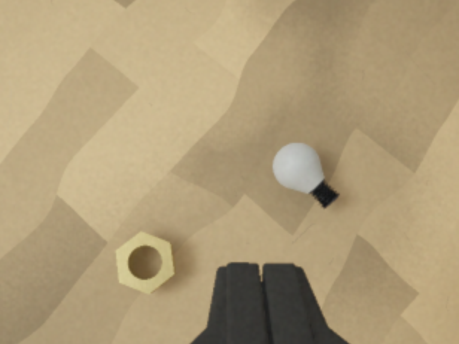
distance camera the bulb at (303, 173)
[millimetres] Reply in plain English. It's 212 millimetres away.
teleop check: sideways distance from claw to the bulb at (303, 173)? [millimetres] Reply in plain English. From here, 37 millimetres right.
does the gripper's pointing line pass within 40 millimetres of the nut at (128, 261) no
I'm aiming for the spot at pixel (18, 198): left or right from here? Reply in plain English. Should be left.
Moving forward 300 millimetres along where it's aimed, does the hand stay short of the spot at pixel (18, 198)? no
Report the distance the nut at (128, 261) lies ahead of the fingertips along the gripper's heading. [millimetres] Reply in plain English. Estimated 92 millimetres.
